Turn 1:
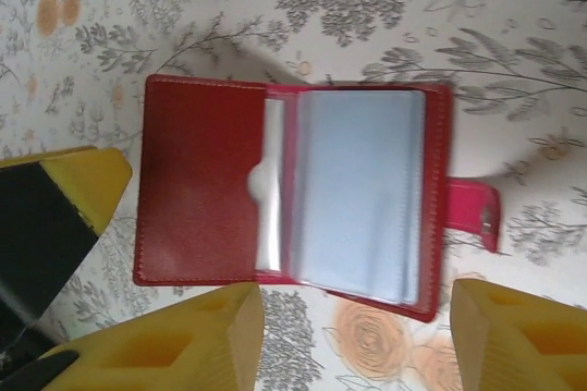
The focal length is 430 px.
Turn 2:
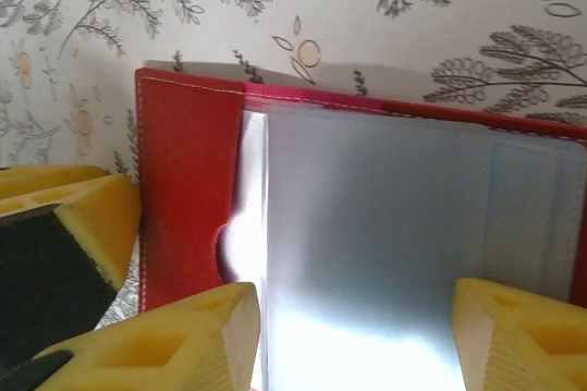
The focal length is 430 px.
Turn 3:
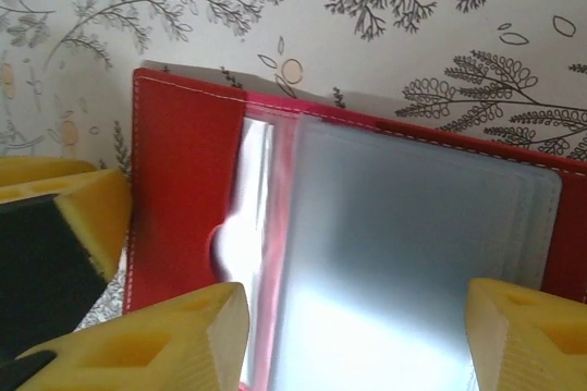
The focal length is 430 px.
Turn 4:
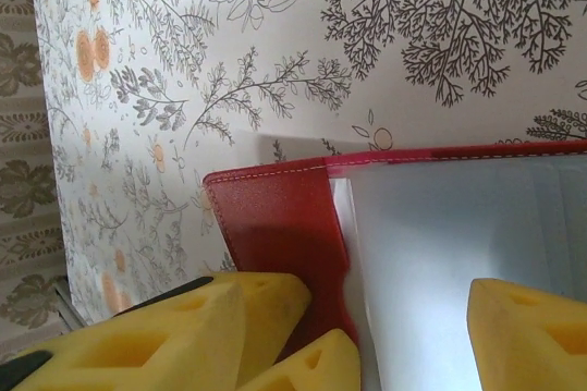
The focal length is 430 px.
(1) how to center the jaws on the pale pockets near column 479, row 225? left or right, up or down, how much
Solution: Right by 3.0 cm, then up by 0.9 cm.
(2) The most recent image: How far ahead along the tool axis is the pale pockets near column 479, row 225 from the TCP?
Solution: 1.4 cm.
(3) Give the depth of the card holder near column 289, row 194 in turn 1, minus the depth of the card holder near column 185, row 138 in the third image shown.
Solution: 7.9 cm.
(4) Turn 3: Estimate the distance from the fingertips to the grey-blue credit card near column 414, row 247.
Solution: 2.1 cm.
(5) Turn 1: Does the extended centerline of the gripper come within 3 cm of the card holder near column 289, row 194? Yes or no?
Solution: No.
